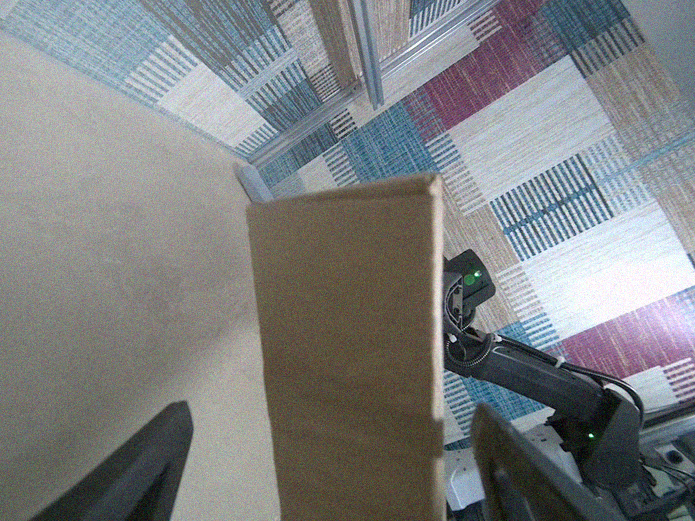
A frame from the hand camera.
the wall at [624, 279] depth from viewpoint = 720 millimeters
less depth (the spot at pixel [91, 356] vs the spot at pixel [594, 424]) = the spot at pixel [91, 356]
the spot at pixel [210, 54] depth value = 474 millimeters
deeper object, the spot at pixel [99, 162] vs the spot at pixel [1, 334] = the spot at pixel [99, 162]
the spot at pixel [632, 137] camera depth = 695 millimeters
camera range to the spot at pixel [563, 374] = 447 millimeters
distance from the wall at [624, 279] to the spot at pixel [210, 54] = 979 millimeters
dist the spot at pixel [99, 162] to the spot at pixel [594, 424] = 723 millimeters
